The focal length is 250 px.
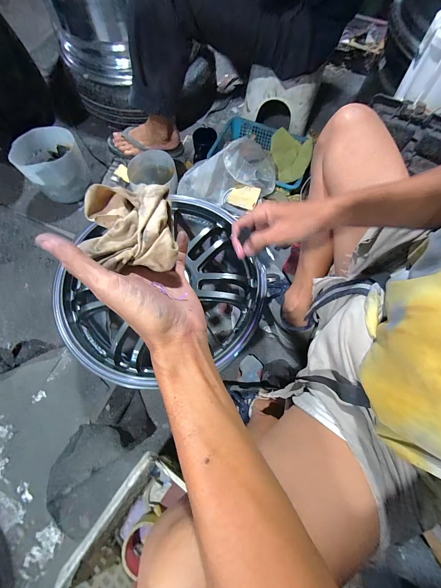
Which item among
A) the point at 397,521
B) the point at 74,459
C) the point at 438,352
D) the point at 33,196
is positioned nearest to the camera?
the point at 438,352

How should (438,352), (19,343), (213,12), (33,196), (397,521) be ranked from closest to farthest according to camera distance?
(438,352) < (397,521) < (213,12) < (19,343) < (33,196)

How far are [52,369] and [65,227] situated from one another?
1.388ft

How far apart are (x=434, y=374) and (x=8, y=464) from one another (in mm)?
828

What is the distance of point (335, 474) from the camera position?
26.2 centimetres

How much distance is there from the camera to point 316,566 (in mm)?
159

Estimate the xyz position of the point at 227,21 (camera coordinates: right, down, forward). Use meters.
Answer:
(0.015, -0.585, 0.542)

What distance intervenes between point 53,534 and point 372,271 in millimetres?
849

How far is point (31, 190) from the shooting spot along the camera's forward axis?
0.804m

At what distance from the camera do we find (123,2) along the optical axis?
61.1 centimetres

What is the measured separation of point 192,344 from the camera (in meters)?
0.205

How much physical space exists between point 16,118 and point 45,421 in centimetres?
85.7

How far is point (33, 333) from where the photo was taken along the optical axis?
66.9 centimetres

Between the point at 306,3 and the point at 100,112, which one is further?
the point at 100,112

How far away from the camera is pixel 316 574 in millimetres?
152

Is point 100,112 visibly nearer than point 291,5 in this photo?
No

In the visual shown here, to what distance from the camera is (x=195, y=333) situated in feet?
0.700

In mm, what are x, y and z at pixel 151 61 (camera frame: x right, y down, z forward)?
(-158, -533, 576)

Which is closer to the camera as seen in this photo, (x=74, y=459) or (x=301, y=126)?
(x=74, y=459)

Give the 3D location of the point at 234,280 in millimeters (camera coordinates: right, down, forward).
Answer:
(28, -29, 524)

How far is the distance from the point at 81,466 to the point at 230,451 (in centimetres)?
59.2

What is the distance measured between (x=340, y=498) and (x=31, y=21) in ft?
6.035

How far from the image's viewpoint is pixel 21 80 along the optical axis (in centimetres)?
71.1
